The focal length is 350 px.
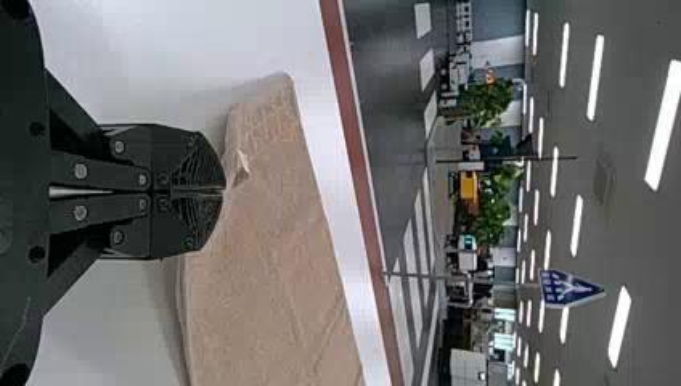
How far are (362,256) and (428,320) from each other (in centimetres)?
644.5

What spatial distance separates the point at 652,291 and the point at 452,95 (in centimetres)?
632.6

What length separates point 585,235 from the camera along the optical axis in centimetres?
590.6

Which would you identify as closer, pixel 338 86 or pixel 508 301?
pixel 338 86

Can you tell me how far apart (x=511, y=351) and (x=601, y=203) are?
20.201 ft

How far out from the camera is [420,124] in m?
6.102

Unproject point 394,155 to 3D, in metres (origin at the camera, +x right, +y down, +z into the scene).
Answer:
(0.684, -0.464, 4.455)

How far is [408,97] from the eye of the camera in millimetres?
5292

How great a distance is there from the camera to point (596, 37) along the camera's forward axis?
17.213 feet

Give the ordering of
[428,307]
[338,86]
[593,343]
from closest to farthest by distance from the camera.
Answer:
[338,86] → [593,343] → [428,307]

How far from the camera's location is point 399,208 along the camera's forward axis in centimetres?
465.1

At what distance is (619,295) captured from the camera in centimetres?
451.6

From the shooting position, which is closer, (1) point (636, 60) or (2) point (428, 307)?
(1) point (636, 60)

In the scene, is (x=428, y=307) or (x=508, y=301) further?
(x=508, y=301)

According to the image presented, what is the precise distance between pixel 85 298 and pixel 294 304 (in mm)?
264

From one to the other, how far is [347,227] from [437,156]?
7280 mm

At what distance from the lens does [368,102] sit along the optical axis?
3533mm

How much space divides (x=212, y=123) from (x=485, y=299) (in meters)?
10.316

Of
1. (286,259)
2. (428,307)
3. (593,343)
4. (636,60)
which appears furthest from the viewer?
(428,307)

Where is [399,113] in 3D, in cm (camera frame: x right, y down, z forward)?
(79.0, -105.7, 471.1)

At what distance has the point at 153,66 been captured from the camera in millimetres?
294

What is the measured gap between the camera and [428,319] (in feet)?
21.522

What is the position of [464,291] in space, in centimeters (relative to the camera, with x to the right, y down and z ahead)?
(301.5, 243.6, 841.6)
